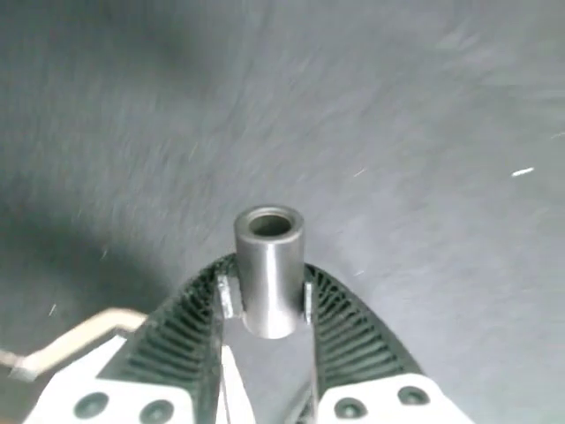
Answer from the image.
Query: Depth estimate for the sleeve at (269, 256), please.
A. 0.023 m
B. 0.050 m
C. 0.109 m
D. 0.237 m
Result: C. 0.109 m
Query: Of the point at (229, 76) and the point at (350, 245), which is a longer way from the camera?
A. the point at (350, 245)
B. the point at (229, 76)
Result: A. the point at (350, 245)
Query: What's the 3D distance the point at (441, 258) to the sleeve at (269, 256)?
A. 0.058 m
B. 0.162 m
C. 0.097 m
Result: B. 0.162 m
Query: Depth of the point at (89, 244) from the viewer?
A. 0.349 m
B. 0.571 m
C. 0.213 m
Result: C. 0.213 m
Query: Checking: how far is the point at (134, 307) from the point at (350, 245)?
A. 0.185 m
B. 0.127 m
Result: B. 0.127 m
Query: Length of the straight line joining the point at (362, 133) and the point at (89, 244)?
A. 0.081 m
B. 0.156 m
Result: B. 0.156 m
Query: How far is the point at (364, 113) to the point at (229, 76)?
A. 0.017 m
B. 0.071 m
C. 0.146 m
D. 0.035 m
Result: B. 0.071 m
